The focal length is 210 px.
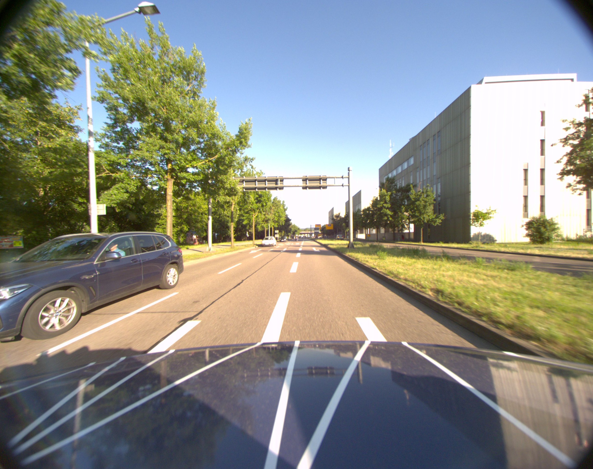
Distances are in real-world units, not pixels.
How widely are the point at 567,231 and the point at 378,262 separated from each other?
41.1 metres

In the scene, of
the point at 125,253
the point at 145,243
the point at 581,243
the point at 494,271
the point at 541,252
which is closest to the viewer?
the point at 145,243

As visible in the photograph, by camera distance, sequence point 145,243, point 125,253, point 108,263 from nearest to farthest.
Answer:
point 108,263 < point 145,243 < point 125,253

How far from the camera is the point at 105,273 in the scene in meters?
4.37

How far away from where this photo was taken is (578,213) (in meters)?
30.4

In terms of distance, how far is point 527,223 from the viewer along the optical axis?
1078 inches

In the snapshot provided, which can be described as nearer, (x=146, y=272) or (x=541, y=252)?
(x=146, y=272)

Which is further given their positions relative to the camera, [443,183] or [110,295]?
[443,183]

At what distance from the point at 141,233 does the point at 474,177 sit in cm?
4508

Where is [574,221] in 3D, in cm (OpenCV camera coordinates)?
(4036, -221, 3038)

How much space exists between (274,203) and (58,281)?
39.4 metres

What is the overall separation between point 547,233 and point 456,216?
33.9ft

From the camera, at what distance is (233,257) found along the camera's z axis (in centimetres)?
1632

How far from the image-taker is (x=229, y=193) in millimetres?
15458

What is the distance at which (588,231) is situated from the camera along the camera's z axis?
98.6ft

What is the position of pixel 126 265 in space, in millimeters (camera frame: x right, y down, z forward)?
(-4006, 679, 4875)

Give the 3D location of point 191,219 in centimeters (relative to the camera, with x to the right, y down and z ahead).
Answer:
(-1782, -283, 3491)

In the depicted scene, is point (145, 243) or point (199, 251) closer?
point (145, 243)

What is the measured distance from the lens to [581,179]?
12.9m

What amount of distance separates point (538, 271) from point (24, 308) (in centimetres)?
1651

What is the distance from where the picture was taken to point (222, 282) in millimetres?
7632

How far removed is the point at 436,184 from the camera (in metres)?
39.1

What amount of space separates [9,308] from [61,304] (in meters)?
0.61
